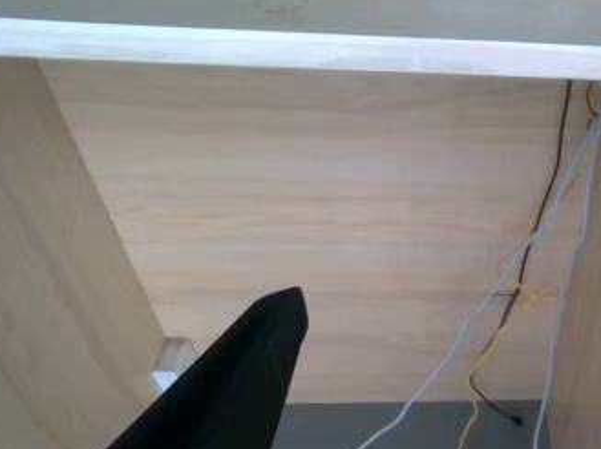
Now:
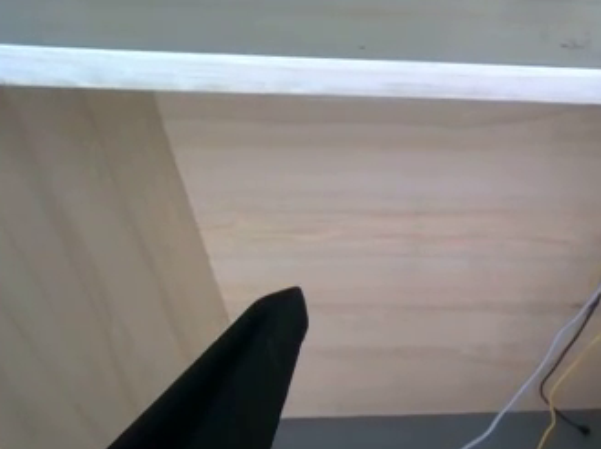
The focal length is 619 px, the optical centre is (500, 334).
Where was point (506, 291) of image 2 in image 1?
[425, 278]
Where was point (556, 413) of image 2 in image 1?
[484, 403]
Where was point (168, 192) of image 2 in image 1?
[66, 173]
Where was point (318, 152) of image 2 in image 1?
[217, 135]
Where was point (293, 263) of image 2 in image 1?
[209, 249]
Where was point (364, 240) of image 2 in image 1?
[275, 224]
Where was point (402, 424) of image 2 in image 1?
[336, 411]
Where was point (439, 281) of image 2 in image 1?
[355, 267]
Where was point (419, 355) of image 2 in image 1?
[345, 341]
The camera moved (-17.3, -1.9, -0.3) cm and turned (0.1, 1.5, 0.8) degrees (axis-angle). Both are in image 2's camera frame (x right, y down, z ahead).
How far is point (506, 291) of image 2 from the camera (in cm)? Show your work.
Same point in image 1: (425, 278)
Lens distortion: small
Without the rotation = (425, 278) rotated by (-0.1, -1.5, -0.8) degrees = (408, 280)
Shift in x = 408 − 506 = -98 px
Pixels from centre = 408 − 500 = -92 px
Depth = (focal length × move right − pixels from centre × move ahead) ÷ shift = (619 × (-17.3) − (-92) × (-0.3)) ÷ (-98) = (-10708.7 − 27.6) ÷ (-98) = -10736.3 ÷ (-98) = 109.6 cm
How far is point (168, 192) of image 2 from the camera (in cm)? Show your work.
Same point in image 1: (66, 173)
Lens distortion: small
Without the rotation = (66, 173) rotated by (-0.1, -1.5, -0.8) degrees = (39, 177)
Shift in x = 39 − 168 = -129 px
Pixels from centre = 39 − 500 = -461 px
Depth = (focal length × move right − pixels from centre × move ahead) ÷ shift = (619 × (-17.3) − (-461) × (-0.3)) ÷ (-129) = (-10708.7 − 138.3) ÷ (-129) = -10847 ÷ (-129) = 84.1 cm
